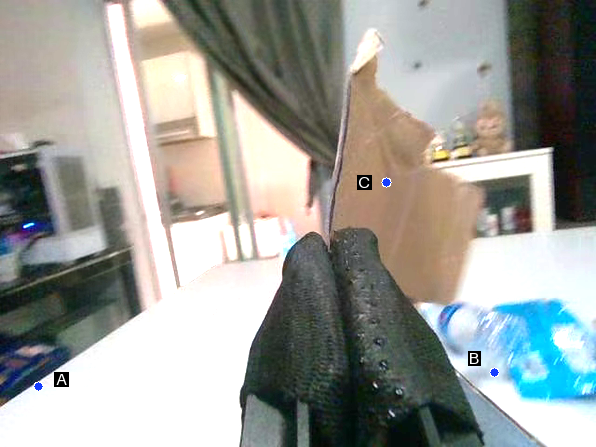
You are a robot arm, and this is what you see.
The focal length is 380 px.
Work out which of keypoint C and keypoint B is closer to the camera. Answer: keypoint C
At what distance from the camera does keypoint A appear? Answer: 0.453 m
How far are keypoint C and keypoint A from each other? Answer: 0.499 m
